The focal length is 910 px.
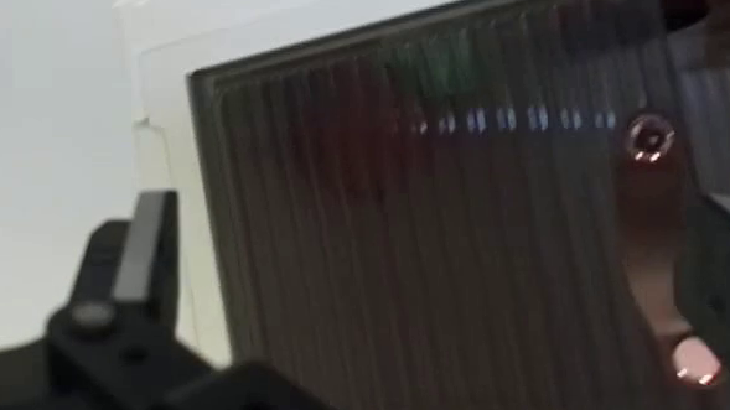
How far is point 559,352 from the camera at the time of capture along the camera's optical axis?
361 millimetres

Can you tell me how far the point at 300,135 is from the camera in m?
0.40

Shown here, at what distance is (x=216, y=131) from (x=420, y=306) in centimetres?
12.1

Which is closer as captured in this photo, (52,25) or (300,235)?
(300,235)

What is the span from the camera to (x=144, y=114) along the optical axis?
425mm

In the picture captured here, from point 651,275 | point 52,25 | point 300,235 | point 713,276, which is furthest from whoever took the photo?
point 52,25

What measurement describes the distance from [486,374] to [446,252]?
50 mm

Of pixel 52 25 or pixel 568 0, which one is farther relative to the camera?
pixel 52 25

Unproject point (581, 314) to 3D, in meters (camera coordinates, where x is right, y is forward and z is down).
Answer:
(0.079, 0.356, 0.040)

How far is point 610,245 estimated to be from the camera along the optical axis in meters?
0.35

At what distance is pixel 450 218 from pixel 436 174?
0.02 meters

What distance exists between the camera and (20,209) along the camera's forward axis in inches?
33.12

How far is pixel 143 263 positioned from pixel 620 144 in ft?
0.82

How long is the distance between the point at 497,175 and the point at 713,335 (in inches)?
8.21

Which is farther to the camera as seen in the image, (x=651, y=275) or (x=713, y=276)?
(x=651, y=275)

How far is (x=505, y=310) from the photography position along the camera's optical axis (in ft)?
1.21

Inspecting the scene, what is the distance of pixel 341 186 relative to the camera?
393 mm

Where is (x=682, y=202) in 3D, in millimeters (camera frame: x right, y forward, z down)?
(107, 327, -2)

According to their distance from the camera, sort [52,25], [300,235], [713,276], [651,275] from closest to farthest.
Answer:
[713,276] < [651,275] < [300,235] < [52,25]

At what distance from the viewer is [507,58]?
35.8cm

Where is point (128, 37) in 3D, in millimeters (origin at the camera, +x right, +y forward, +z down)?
(-113, 421, -80)

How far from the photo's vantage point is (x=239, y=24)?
1.298 ft
